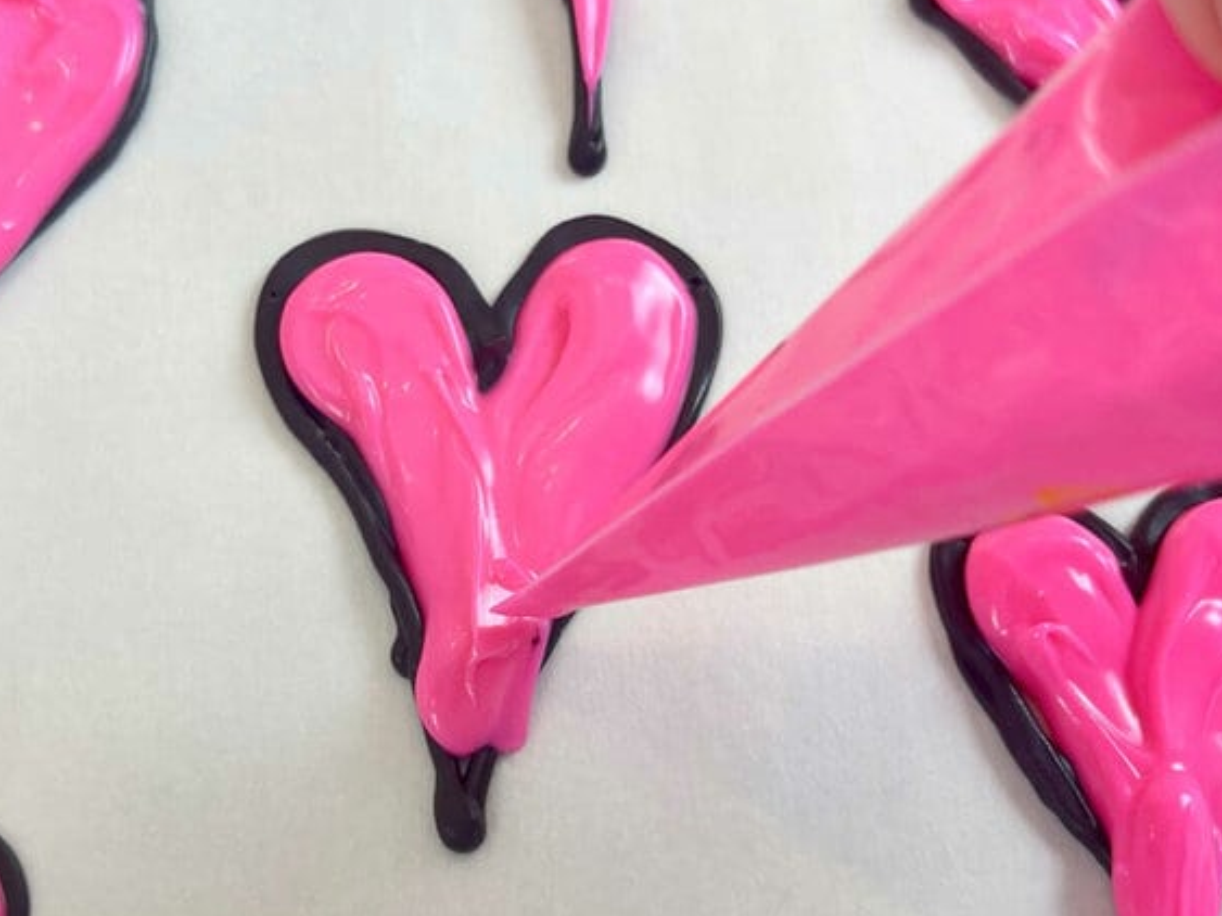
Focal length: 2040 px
The pink heart near (1155, 726) is at a depth of 11cm.
From the viewpoint of this photo, the black heart outline near (491, 365) is 11cm away.
The real-world distance between the black heart outline near (491, 365) and the pink heart near (1155, 726) is approximately 4cm.
